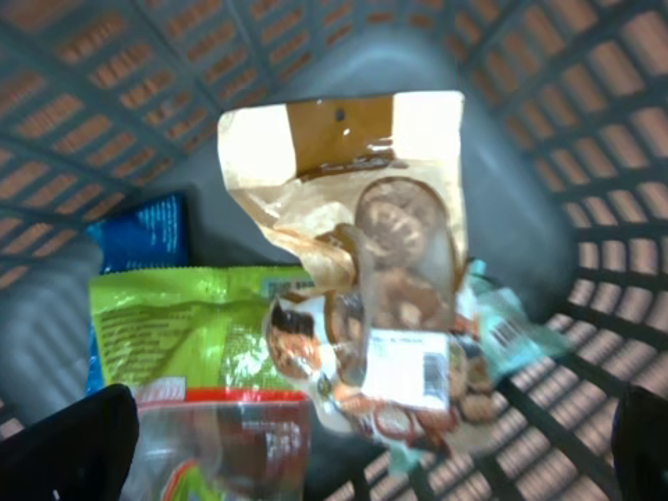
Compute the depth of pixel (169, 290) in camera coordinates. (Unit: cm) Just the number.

27.9

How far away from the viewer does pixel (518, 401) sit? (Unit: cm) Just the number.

23.2

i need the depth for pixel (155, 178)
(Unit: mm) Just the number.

289

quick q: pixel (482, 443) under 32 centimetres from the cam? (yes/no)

Yes

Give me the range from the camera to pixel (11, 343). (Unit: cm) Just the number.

30.5

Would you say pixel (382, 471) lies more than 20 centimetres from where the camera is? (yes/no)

Yes

